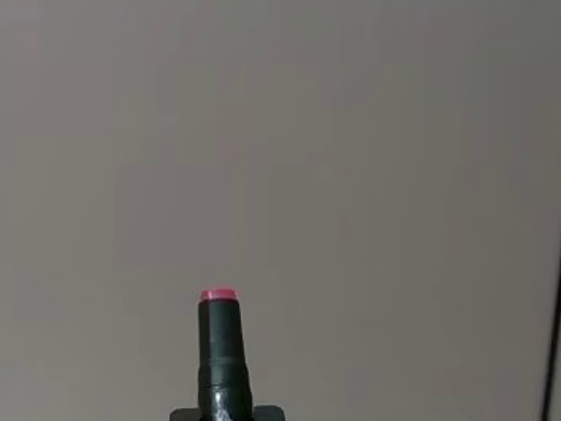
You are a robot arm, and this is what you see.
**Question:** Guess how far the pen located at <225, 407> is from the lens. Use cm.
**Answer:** approximately 14.2 centimeters

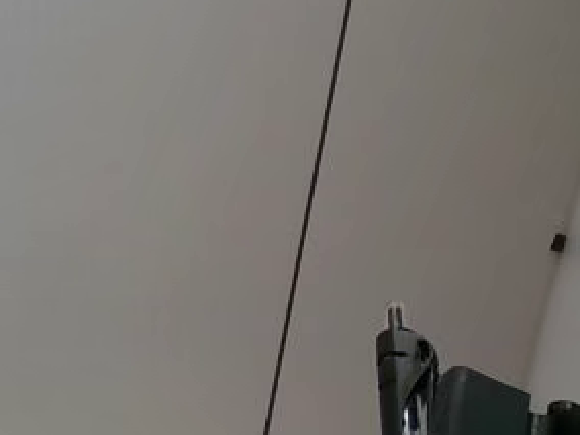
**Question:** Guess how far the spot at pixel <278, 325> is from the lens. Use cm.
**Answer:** approximately 49.7 centimeters

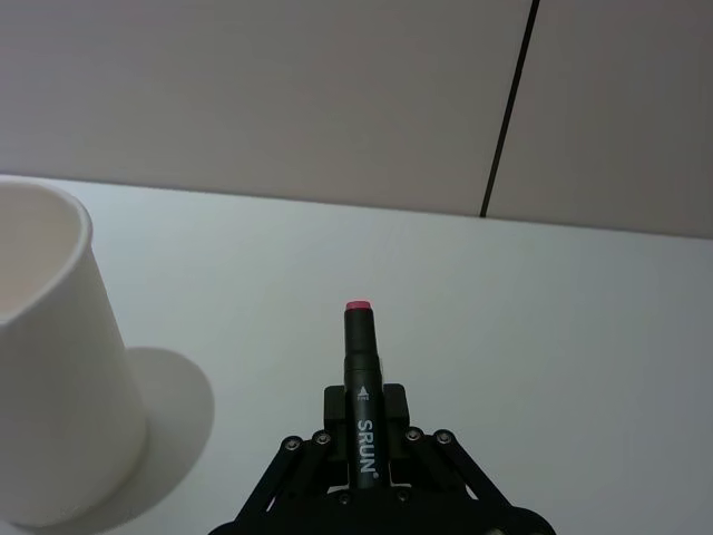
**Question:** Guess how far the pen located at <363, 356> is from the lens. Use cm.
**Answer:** approximately 15.9 centimeters

